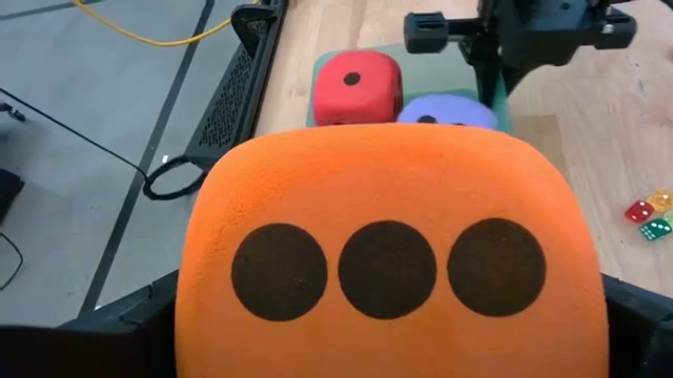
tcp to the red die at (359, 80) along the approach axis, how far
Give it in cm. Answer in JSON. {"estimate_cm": 24.2}
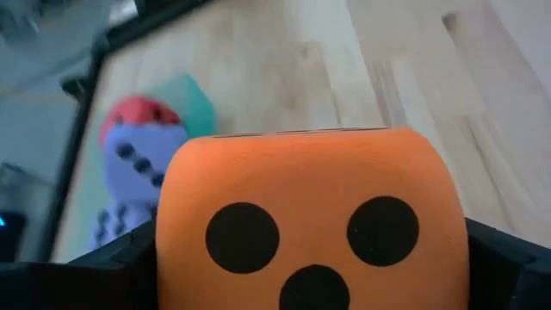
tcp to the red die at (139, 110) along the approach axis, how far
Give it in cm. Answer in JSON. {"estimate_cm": 25.3}
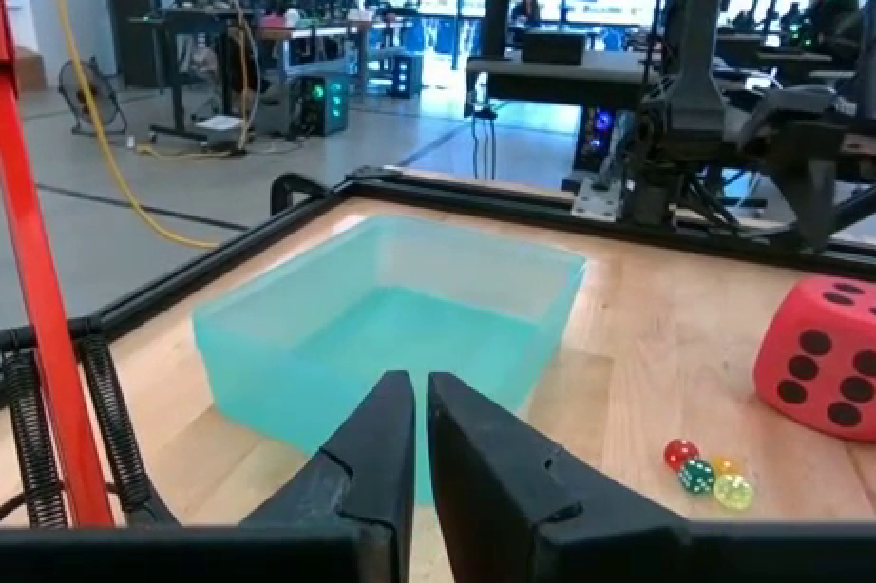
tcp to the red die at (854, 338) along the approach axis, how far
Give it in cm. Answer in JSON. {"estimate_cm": 24.0}
